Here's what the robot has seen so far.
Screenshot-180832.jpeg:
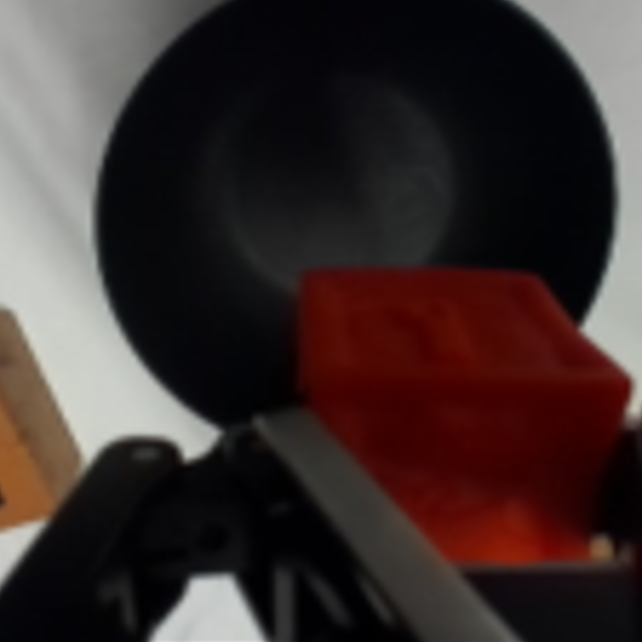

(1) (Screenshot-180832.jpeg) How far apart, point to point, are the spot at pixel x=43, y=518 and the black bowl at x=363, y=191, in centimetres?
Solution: Approx. 19.7cm.
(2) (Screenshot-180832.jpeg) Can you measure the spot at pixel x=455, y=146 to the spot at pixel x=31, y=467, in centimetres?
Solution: Approx. 21.9cm.
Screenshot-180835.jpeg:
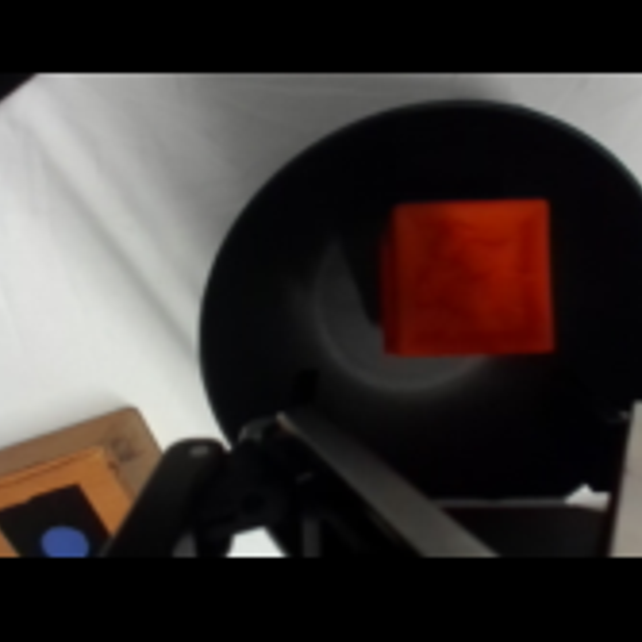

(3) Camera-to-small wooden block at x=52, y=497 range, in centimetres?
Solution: Approx. 22.2cm.
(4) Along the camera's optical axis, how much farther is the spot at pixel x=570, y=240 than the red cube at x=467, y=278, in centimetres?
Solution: Approx. 3.3cm.
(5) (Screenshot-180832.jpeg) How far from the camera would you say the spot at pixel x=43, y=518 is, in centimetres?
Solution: Approx. 29.9cm.
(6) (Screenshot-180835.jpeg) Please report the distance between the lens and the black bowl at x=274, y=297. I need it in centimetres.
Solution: Approx. 20.6cm.
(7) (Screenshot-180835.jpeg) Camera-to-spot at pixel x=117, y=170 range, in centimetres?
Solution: Approx. 21.0cm.
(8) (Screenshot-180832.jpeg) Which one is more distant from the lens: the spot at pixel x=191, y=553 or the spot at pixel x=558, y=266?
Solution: The spot at pixel x=558, y=266.
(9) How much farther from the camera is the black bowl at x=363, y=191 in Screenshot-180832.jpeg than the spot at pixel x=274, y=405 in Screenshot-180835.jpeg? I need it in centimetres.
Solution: 8.2cm.
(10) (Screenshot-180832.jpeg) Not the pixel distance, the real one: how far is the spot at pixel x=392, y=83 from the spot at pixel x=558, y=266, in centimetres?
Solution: Approx. 9.4cm.
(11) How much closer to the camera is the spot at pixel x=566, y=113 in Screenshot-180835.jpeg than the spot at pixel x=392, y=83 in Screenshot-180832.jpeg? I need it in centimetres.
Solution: 7.1cm.
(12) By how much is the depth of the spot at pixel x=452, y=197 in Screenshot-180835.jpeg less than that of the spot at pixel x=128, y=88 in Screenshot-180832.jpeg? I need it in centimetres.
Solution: 6.3cm.
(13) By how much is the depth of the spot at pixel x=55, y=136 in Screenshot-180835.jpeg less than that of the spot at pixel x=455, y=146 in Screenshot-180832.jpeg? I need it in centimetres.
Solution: 7.1cm.
